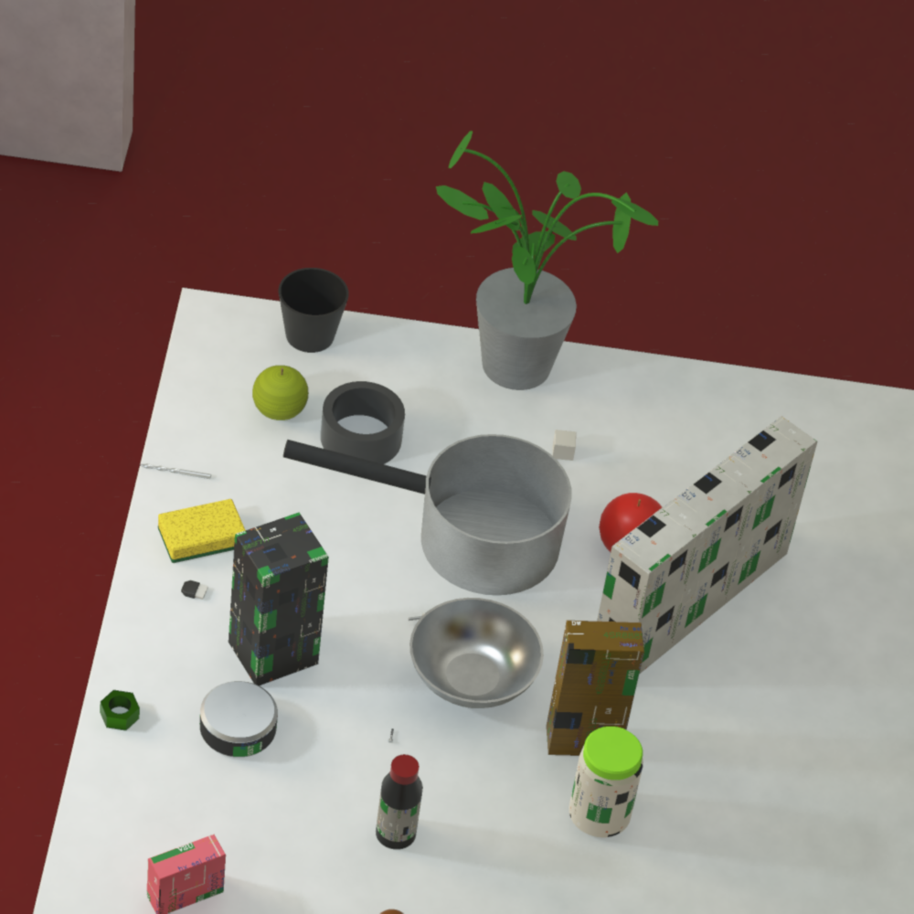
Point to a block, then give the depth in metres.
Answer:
[564,444], 3.575 metres

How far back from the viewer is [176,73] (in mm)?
5100

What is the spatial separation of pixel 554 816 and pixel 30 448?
1.514 meters

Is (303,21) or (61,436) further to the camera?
(303,21)

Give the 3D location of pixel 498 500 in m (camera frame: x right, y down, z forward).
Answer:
(0.050, 0.052, 3.533)

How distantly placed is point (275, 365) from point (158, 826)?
27.88 inches

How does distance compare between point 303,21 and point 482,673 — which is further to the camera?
point 303,21

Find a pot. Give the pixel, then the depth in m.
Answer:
(477, 508), 3.521 m

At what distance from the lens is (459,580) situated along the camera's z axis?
343.2 cm

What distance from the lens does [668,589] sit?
329.0 centimetres

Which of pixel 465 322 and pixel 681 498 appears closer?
pixel 681 498

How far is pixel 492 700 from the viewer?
3.270 m

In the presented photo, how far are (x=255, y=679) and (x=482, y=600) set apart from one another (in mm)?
274

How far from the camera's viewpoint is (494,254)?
191.71 inches

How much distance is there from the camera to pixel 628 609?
3.280 meters

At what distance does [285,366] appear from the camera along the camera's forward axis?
11.719 feet

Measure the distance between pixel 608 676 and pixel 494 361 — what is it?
1.909 feet

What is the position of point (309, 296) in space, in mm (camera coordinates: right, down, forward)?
(-184, -200, 3692)

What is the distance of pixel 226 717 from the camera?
3237 millimetres
